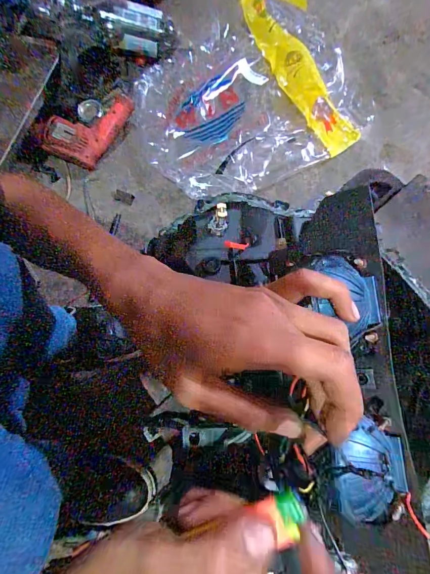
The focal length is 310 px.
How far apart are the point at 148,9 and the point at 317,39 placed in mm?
394

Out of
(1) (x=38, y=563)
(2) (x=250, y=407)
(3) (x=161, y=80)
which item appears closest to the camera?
(2) (x=250, y=407)

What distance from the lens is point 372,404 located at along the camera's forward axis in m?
0.221

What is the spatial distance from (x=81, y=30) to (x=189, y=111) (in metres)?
0.287

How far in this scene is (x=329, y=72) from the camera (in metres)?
0.734

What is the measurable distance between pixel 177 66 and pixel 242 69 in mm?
154

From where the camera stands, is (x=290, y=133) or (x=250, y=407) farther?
(x=290, y=133)

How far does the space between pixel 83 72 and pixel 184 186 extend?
0.363 m

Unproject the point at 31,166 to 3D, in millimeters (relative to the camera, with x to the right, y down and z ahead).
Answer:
(-413, -270, 707)

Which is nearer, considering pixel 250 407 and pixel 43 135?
pixel 250 407

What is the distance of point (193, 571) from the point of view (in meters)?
0.152

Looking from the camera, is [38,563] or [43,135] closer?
[38,563]

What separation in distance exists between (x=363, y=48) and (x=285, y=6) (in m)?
0.211

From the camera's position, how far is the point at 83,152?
0.692 m

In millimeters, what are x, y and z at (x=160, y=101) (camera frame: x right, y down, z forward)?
(-128, -431, 734)

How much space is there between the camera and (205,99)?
0.710 m

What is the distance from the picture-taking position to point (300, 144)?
69.9 cm

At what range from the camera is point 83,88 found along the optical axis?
28.50 inches

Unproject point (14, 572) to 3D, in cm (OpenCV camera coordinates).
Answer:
(-14.3, 20.4, 22.5)

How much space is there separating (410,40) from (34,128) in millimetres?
860

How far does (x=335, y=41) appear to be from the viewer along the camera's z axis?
755 millimetres

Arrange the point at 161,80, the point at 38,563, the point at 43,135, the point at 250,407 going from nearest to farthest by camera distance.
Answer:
the point at 250,407, the point at 38,563, the point at 43,135, the point at 161,80

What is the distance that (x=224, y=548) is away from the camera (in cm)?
15.5
